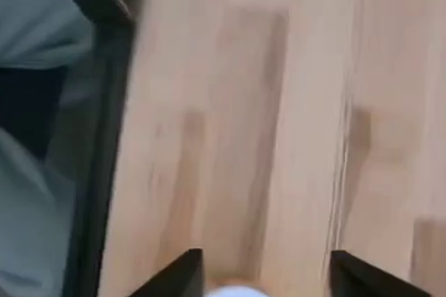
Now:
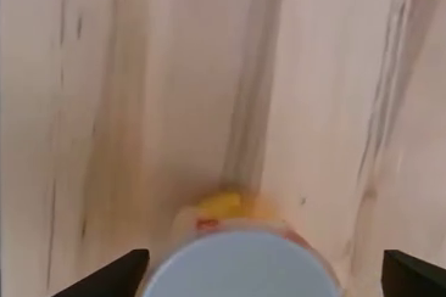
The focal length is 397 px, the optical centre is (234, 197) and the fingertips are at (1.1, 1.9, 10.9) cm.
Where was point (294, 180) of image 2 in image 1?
[281, 273]
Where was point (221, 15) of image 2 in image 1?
[238, 176]
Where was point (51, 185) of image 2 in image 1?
[133, 271]
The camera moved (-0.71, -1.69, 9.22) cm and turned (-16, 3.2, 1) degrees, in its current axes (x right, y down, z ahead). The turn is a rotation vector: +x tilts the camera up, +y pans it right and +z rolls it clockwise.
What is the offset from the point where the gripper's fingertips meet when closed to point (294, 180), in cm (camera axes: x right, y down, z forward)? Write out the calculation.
Match in image 1: (281, 273)
Lens distortion: small
Corrected for the turn = (281, 273) rotated by (16, -3.2, -1) degrees = (258, 160)
Shift in x = 258 − 294 = -36 px
Pixels from centre = 258 − 234 = 24 px
Depth = (focal length × move right − pixels from centre × move ahead) / shift = (397 × (-0.71) − 24 × 9.22) / (-36) = (-281.87 − 221.28) / (-36) = -503.15 / (-36) = 14.0 cm
Right of the camera = (x − centre x) × depth / focal length = (294 − 234) × 14.0 / 397 = 2.1 cm
Down from the camera = (y − centre y) × depth / focal length = (180 − 197) × 14.0 / 397 = -0.6 cm
Offset = (right, down, depth) − fingertips = (2.1, -0.6, 14.0) − (1.1, 1.9, 10.9) = (1.0, -2.5, 3.1) cm
Would the fingertips close on that exact spot? no
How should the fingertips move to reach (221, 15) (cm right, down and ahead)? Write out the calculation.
Match in image 1: (238, 176)
Lens distortion: small
Corrected for the turn = (238, 176) rotated by (16, -3.2, -1) degrees = (214, 60)
Shift in y = 60 − 15 = 45 px
Pixels from centre = 60 − 197 = -137 px
Depth = (focal length × move down − pixels from centre × move ahead) / shift = (397 × (-1.69) − (-137) × 9.22) / 45 = (-670.93 − (-1263.14)) / 45 = 592.21 / 45 = 13.2 cm
Right of the camera = (x − centre x) × depth / focal length = (221 − 234) × 13.2 / 397 = -0.4 cm
Down from the camera = (y − centre y) × depth / focal length = (15 − 197) × 13.2 / 397 = -6.1 cm
Offset = (right, down, depth) − fingertips = (-0.4, -6.1, 13.2) − (1.1, 1.9, 10.9) = (-1.5, -8.0, 2.3) cm
Would the fingertips close on that exact spot? no
